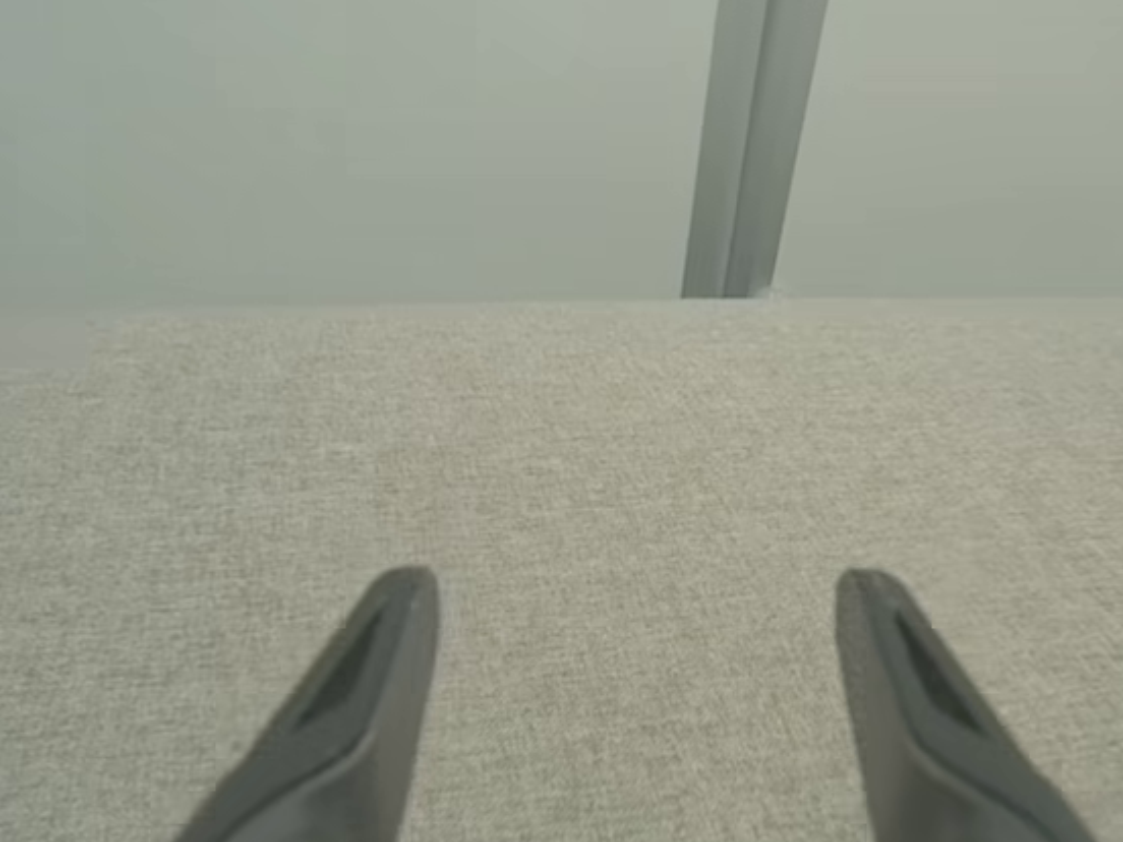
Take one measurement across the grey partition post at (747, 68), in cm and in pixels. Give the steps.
Physical size ≈ 6.5 cm
Edge pixels: (711, 64), (812, 77)
Apparent size = √((812 - 711)² + (77 - 64)²) = 102 px
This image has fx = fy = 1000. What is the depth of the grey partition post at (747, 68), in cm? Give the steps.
Distance = focal length · physical size / apparent size = 1000 · 6.5 / 102 = 63.7 cm
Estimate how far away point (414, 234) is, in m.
0.624
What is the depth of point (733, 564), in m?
0.228
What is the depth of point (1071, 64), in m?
0.640
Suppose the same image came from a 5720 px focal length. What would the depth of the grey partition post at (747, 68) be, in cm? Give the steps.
Distance = focal length · physical size / apparent size = 5720 · 6.5 / 102 = 364.5 cm
